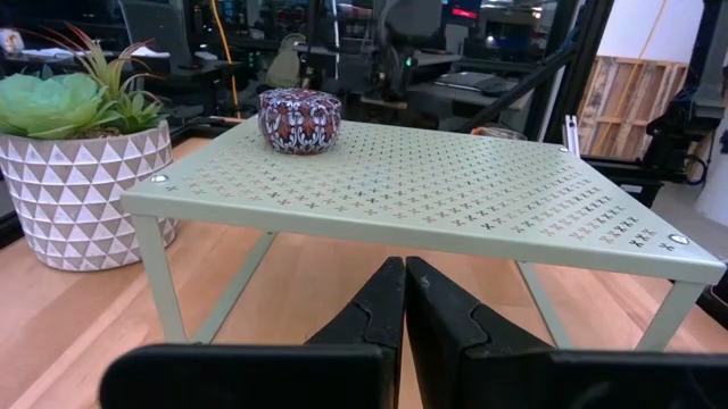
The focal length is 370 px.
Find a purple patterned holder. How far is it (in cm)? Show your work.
Position in the image: (299, 117)
Edge pixels: (258, 121), (340, 121)
Size in pixels = 340 - 258 = 82 px
Actual size ~ 5.7 cm
Depth = focal length * actual size / size in pixels = 370 * 5.7 / 82 = 25.7 cm
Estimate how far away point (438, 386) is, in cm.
7.1
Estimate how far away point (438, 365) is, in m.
0.070
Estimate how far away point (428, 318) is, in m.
0.076
